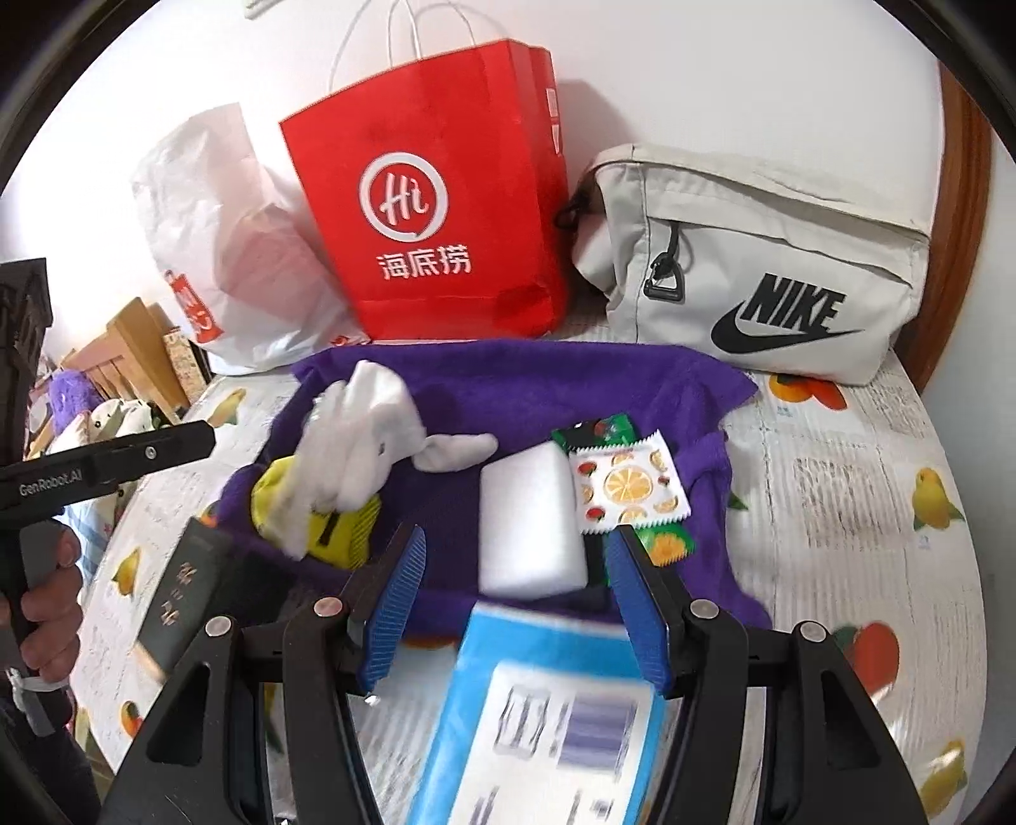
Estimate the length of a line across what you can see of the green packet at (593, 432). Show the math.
Real span: about 5.8 cm
Opposite edges: (553, 439), (634, 427)
Span in pixels = sqrt((634 - 553)^2 + (439 - 427)^2) = 82 px
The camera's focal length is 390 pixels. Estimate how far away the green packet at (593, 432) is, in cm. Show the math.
Depth = focal length * real span / span in pixels = 390 * 5.8 / 82 = 27.6 cm
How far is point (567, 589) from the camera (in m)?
0.183
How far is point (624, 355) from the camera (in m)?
0.285
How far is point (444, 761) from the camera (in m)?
0.110
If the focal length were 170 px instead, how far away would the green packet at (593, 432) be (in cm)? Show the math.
Depth = focal length * real span / span in pixels = 170 * 5.8 / 82 = 12.0 cm
